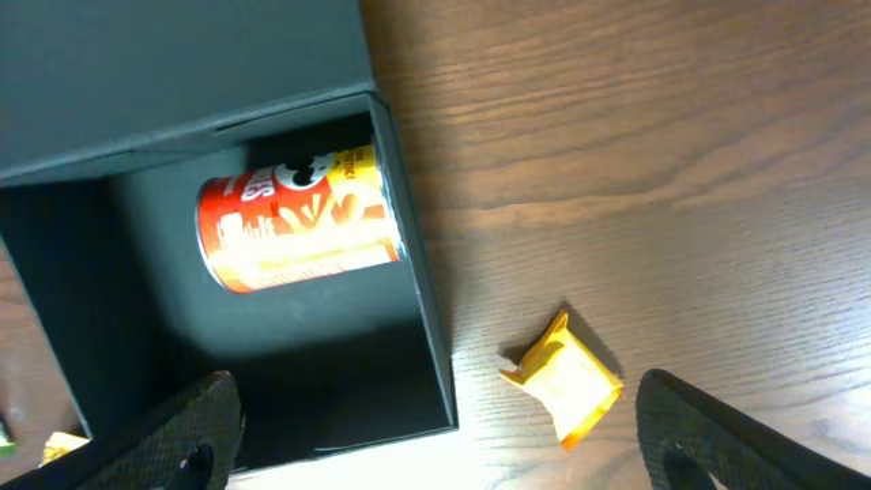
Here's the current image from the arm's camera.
Would a 10 cm slot accommodate the red chip can near (294,222) widthwise? Reply YES or NO.

YES

How much distance separates the camera from the red chip can near (294,222)?

I'd say 22.2 cm.

Depth of the box near (168,93) from the viewer?

Its depth is about 21.0 cm.

